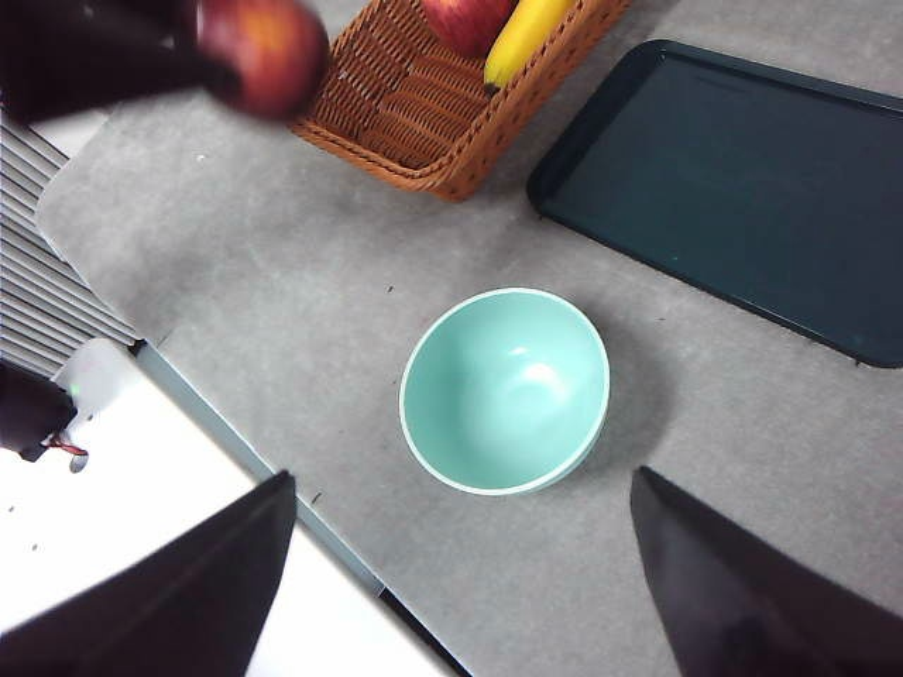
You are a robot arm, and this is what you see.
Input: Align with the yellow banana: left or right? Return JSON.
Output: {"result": "right"}
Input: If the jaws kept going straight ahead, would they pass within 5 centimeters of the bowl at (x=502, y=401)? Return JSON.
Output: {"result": false}
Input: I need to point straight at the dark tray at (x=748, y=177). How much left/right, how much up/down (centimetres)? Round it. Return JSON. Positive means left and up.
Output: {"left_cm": -18, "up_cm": 2}
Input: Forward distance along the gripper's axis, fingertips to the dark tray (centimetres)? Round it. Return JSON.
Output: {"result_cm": 31}
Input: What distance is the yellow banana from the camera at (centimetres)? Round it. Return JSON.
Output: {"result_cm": 46}
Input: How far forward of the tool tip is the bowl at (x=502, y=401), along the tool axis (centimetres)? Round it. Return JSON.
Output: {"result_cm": 25}
